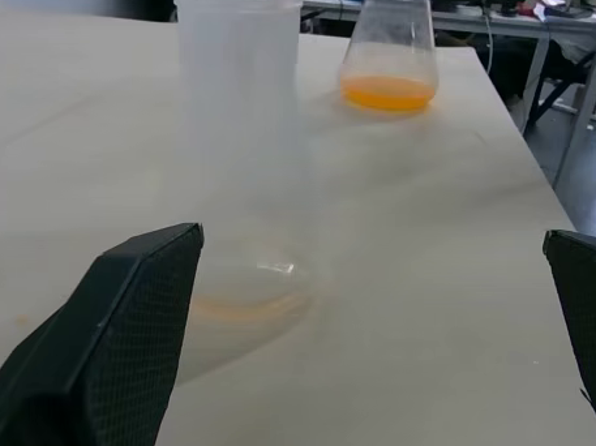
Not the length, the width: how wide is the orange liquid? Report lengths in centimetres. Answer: Roughly 3.1 centimetres
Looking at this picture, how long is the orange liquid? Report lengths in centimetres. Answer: Roughly 8.2 centimetres
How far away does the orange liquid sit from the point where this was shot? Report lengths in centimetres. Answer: Roughly 46.3 centimetres
